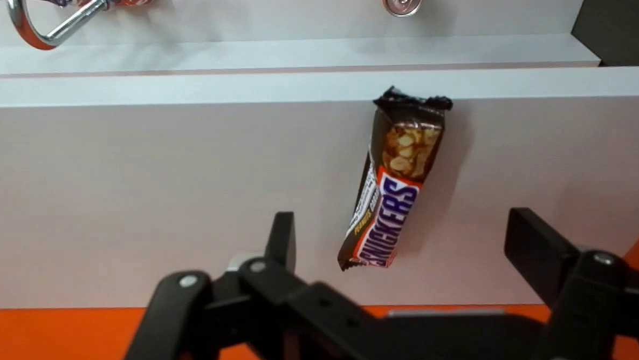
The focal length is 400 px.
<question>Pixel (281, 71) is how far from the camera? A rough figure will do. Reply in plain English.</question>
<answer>The camera is 62 cm from pixel (281, 71).</answer>
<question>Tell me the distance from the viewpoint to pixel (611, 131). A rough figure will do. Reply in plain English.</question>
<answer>Estimated at 19 cm.</answer>
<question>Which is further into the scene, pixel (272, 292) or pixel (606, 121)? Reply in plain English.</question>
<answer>Pixel (606, 121) is further.</answer>
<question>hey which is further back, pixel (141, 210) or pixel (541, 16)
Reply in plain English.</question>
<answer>Pixel (541, 16) sits farther back.</answer>
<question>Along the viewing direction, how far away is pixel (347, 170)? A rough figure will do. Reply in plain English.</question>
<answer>Approximately 21 cm.</answer>
